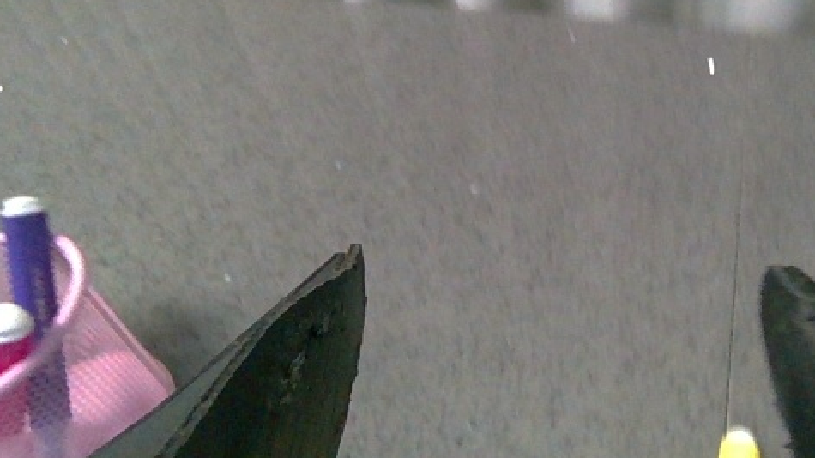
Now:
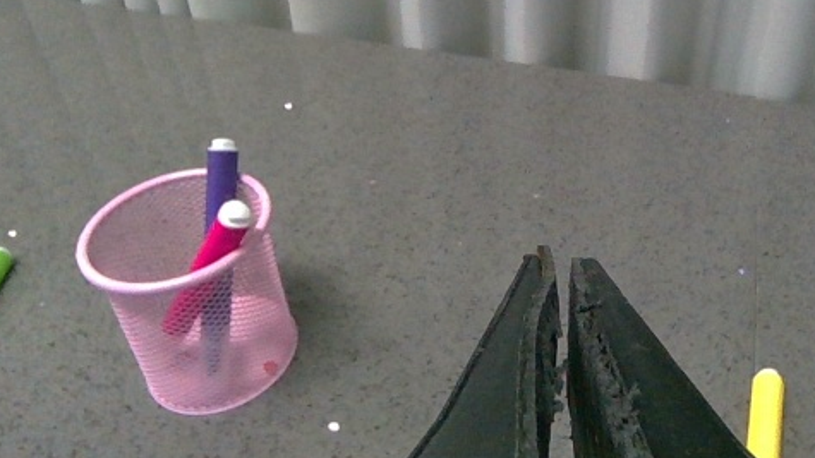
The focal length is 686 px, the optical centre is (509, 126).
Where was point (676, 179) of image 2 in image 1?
[645, 154]
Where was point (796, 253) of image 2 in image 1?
[788, 249]
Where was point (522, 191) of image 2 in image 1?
[457, 184]
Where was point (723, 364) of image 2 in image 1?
[686, 418]
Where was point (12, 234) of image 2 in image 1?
out of view
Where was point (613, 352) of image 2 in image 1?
on the gripper
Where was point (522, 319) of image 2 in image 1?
on the gripper
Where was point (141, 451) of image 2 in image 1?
out of view
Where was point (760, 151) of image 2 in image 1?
[750, 107]
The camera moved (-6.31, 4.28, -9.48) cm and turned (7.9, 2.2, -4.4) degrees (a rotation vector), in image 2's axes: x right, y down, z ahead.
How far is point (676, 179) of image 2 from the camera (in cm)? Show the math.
Match in image 1: (645, 154)
Lens distortion: small
Without the rotation = (645, 154) rotated by (-7.9, -2.2, 4.4) degrees = (614, 259)
Disparity in y = 259 − 179 = 80 px
Pixels from centre = 259 − 126 = 133 px
Depth = (focal length × move down − pixels from centre × move ahead) ÷ disparity = (686 × 4.28 − 133 × (-9.48)) ÷ 80 = (2936.08 − (-1260.84)) ÷ 80 = 4196.92 ÷ 80 = 52.5 cm
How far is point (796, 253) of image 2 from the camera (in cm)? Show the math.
Match in image 1: (788, 249)
Lens distortion: small
Without the rotation = (788, 249) rotated by (-7.9, -2.2, 4.4) degrees = (753, 368)
Disparity in y = 368 − 253 = 115 px
Pixels from centre = 368 − 126 = 242 px
Depth = (focal length × move down − pixels from centre × move ahead) ÷ disparity = (686 × 4.28 − 242 × (-9.48)) ÷ 115 = (2936.08 − (-2294.16)) ÷ 115 = 5230.24 ÷ 115 = 45.5 cm
